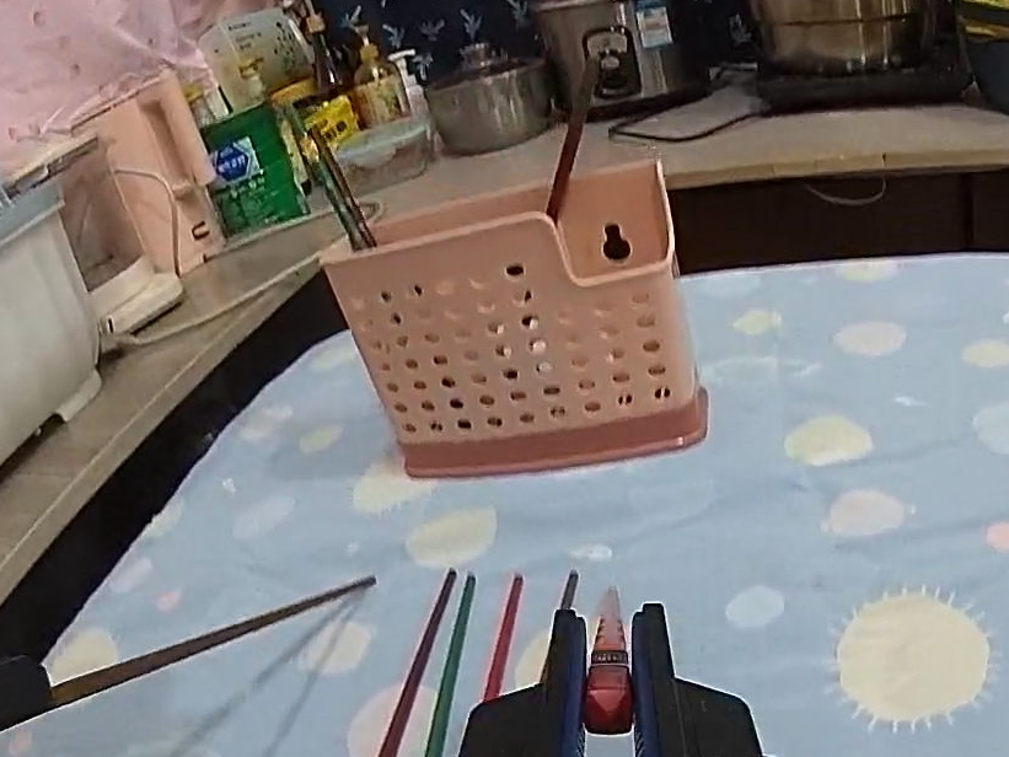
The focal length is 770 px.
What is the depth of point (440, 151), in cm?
108.5
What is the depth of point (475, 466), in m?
0.44
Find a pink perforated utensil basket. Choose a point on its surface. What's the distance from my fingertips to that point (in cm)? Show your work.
Where the fingertips would meet: pixel (618, 658), depth ≈ 12.9 cm
Pink perforated utensil basket: pixel (515, 339), depth ≈ 39.0 cm
Ahead = object depth − fingertip depth = 39.0 − 12.9 = 26.1 cm
Right of the fingertips ≈ -5.1 cm
Down from the fingertips ≈ -9.2 cm
Total distance = √(ahead² + right² + down²) = √(26.1² + (-5.1)² + (-9.2)²) = 28.1 cm
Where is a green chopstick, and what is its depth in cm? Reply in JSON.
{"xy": [439, 723], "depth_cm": 29.7}
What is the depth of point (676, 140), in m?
0.85
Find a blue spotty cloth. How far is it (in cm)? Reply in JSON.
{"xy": [959, 551], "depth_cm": 30.8}
